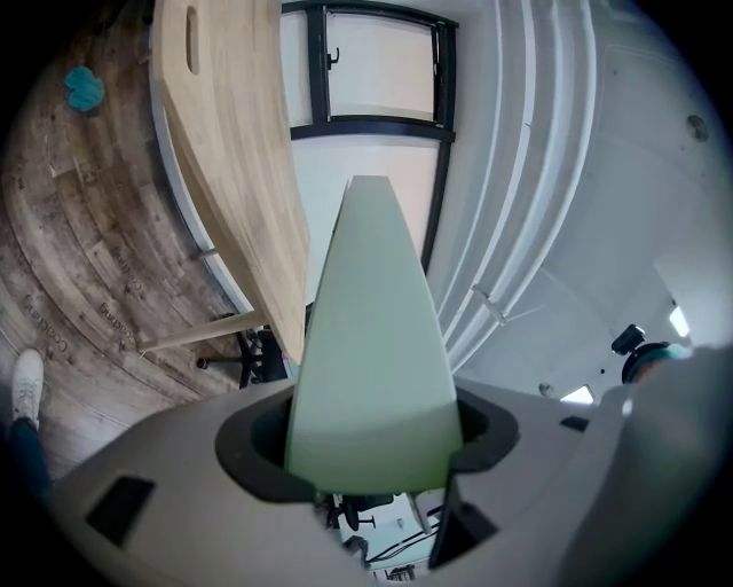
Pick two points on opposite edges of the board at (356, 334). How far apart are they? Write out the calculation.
Real size ≈ 7.6 cm
Endpoints: (308, 326), (444, 350)
Apparent size = √((444 − 308)² + (350 − 326)²) = 138 px
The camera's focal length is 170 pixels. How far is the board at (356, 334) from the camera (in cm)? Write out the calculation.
Distance = focal length × real size / apparent size = 170 × 7.6 / 138 = 9.4 cm
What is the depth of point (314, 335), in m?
0.09
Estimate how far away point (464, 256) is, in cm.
129.8
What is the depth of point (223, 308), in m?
0.99
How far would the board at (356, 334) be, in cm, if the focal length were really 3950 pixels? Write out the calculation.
Distance = focal length × real size / apparent size = 3950 × 7.6 / 138 = 217.5 cm
